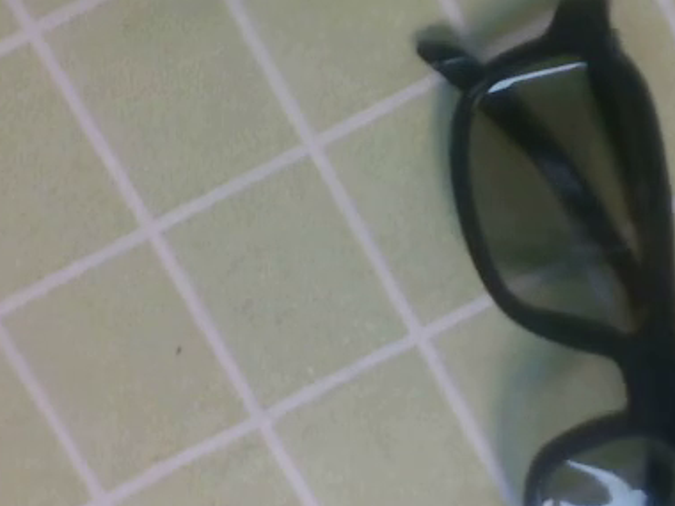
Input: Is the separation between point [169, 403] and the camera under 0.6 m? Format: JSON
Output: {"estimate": true}
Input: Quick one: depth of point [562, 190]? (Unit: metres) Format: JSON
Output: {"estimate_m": 0.229}
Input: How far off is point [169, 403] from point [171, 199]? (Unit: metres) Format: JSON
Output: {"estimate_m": 0.046}
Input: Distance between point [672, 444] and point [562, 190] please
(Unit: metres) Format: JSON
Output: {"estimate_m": 0.061}
